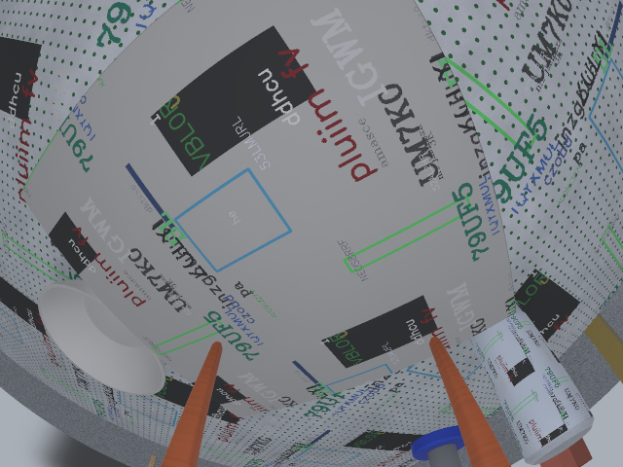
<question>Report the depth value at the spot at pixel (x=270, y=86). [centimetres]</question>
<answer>7.3 cm</answer>
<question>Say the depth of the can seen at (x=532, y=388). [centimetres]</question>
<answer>12.9 cm</answer>
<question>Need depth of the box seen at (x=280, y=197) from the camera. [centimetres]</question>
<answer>8.8 cm</answer>
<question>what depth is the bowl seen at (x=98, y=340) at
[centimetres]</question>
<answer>22.5 cm</answer>
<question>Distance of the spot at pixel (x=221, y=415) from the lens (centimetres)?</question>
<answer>29.2 cm</answer>
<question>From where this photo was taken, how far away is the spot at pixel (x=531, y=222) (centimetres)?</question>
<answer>17.7 cm</answer>
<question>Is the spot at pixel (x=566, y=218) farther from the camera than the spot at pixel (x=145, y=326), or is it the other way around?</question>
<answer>The spot at pixel (x=566, y=218)</answer>
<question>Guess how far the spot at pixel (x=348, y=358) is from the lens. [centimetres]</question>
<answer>12.2 cm</answer>
